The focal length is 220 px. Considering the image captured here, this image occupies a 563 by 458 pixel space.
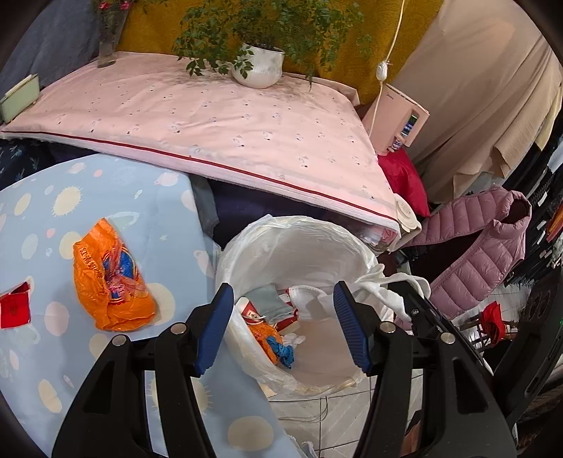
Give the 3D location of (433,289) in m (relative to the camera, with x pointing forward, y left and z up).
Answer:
(0.588, -0.516, -0.206)

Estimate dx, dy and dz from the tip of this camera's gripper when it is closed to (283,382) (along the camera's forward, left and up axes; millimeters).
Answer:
(51, -1, -123)

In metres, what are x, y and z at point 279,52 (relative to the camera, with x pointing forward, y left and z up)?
(0.482, 0.007, 0.520)

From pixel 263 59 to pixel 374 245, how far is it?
0.581 m

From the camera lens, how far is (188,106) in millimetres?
401

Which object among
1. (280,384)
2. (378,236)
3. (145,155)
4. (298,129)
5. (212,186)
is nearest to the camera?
(280,384)

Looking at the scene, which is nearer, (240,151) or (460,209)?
(240,151)

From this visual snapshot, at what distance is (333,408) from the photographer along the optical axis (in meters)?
0.759

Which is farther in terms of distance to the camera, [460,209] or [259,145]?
[460,209]

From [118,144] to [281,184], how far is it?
1.020ft

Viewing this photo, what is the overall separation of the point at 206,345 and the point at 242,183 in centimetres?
29.3

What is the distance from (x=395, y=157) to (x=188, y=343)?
2.830ft

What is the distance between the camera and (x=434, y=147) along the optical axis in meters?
0.825

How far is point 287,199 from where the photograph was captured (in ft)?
1.296

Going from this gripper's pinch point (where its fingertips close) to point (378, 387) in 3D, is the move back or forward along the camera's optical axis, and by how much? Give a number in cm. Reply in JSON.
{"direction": "back", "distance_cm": 8.3}

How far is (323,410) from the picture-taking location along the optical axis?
0.744m

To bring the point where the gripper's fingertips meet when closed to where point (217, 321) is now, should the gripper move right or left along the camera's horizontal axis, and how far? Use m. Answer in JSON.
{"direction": "left", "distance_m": 0.030}

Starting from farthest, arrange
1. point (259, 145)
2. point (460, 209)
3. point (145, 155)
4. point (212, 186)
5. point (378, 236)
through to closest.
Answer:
point (460, 209) > point (212, 186) > point (378, 236) > point (259, 145) > point (145, 155)

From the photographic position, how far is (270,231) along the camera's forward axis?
30.9cm

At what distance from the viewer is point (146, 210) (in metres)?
0.267

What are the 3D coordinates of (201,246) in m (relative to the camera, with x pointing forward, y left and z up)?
(0.273, 0.107, -0.024)

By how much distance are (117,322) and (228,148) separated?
304 millimetres

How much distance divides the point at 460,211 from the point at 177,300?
2.895 ft

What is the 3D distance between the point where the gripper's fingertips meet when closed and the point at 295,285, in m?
0.336

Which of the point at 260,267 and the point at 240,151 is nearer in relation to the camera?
the point at 240,151

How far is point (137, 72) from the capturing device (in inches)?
18.70

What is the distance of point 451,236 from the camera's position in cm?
59.1
